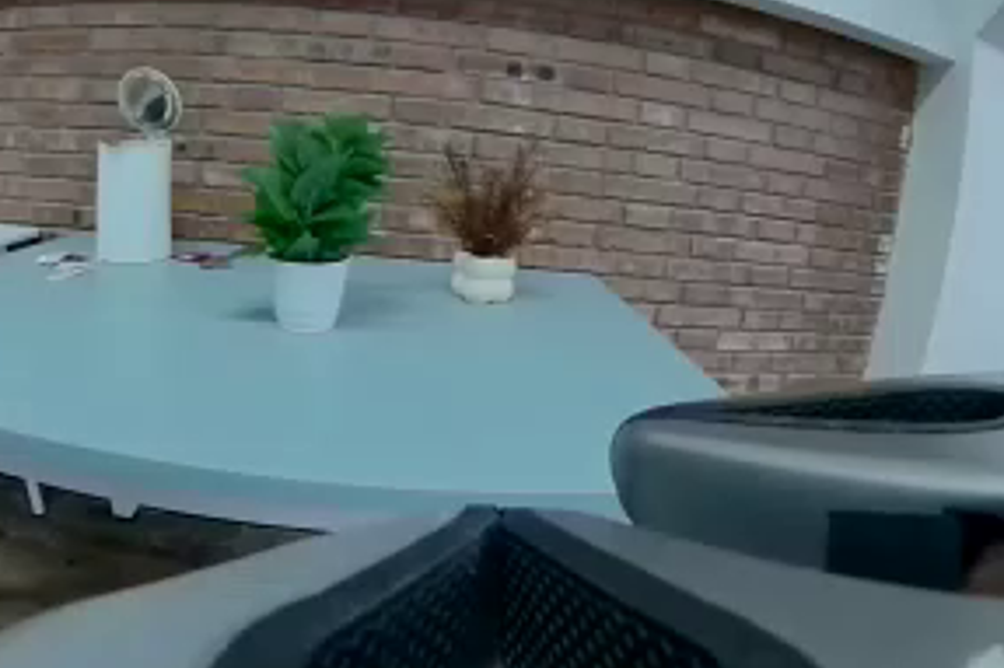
- Width of the green plant at pixel (x=320, y=187) please. Give it in centimetres.
- The green plant at pixel (x=320, y=187) is approximately 14.2 cm in width.
- Estimate the distance from the camera to the white pot at pixel (x=313, y=295). Give it in centimetres.
- Relative to the camera, the white pot at pixel (x=313, y=295) sits at a depth of 62.1 cm.
- Could you estimate how far the green plant at pixel (x=320, y=187) is from the camera, in centimetres?
- The depth of the green plant at pixel (x=320, y=187) is 58.2 cm.
- Tell me how far it is between the white pot at pixel (x=313, y=295) and the green plant at pixel (x=320, y=187). Give it in centimetres.
- A string stretched from the white pot at pixel (x=313, y=295) to the green plant at pixel (x=320, y=187) would measure 13.4 cm.
